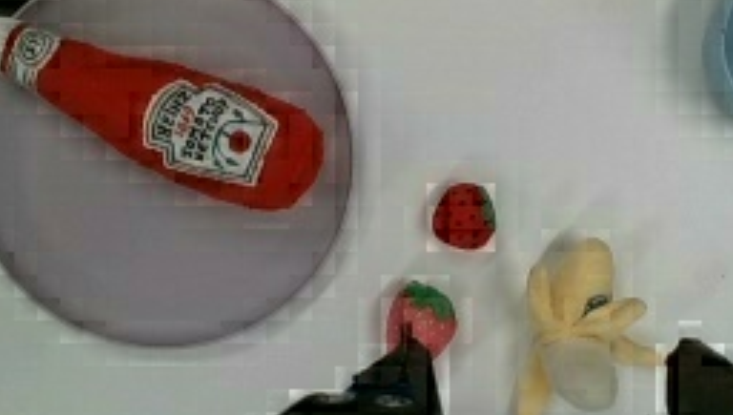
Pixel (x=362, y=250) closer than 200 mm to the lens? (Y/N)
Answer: N
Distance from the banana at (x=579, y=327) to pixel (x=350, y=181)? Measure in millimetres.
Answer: 172 mm
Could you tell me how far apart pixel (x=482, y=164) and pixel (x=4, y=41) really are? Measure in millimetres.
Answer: 308 mm
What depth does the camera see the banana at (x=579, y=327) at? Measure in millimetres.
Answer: 544 mm
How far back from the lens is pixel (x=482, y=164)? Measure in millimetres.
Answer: 579 mm
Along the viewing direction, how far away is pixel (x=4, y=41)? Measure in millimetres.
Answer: 549 mm
